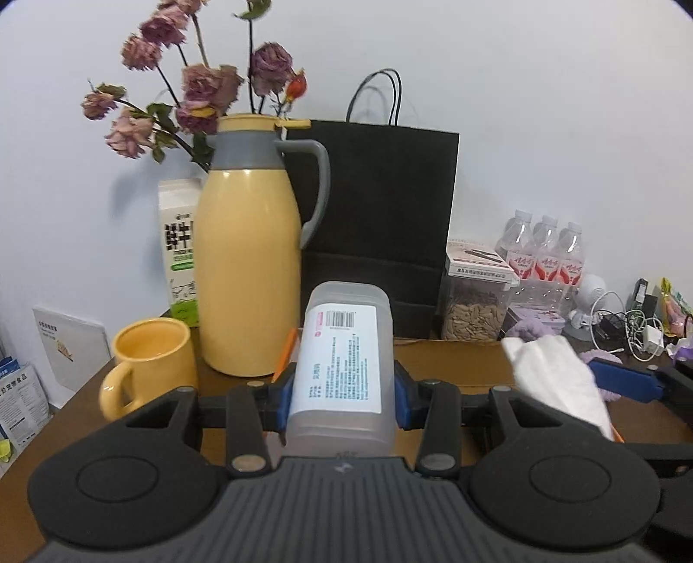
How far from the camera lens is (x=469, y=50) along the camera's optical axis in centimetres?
43.8

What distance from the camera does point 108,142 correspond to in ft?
1.036

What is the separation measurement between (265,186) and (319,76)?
307mm

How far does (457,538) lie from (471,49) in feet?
2.162

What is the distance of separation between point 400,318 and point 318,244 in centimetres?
17.3

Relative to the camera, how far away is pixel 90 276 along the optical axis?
26.53 inches

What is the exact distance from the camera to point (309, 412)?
0.329 feet

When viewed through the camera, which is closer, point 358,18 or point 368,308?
point 368,308

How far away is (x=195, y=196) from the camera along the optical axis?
436 millimetres

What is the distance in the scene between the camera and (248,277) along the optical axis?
0.350 meters

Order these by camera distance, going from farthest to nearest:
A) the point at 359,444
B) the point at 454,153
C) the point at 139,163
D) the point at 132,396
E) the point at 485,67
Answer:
the point at 139,163, the point at 485,67, the point at 454,153, the point at 132,396, the point at 359,444

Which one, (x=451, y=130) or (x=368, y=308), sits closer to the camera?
(x=368, y=308)

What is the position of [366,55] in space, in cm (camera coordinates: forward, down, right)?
(46.4, -41.6, 3.9)

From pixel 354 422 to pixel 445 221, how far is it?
401 mm

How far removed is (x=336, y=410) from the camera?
3.94 inches

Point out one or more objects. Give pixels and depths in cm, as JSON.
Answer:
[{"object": "cardboard box", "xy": [455, 368], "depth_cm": 39.0}, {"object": "black paper bag", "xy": [377, 225], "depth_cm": 47.0}, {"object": "milk carton", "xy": [180, 256], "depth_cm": 44.0}, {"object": "yellow thermos jug", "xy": [249, 277], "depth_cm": 35.1}, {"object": "yellow mug", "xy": [147, 368], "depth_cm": 28.0}, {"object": "translucent plastic bottle", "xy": [342, 373], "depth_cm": 10.9}]

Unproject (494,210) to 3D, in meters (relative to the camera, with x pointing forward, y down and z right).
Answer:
(0.546, -0.148, 0.281)

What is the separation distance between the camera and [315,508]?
0.047 m
